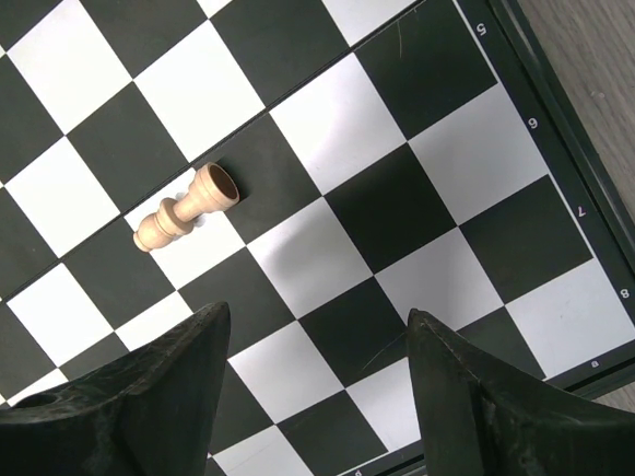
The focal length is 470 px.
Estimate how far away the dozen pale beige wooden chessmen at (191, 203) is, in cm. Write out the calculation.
Real span ≈ 4.3 cm
Edge pixels: (135, 241), (229, 178)
Span in pixels = sqrt((229 - 135)^2 + (241 - 178)^2) = 113 px
Depth = focal length * real span / span in pixels = 470 * 4.3 / 113 = 17.9 cm
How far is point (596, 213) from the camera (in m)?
0.165
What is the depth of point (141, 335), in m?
0.200
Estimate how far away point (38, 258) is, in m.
0.196
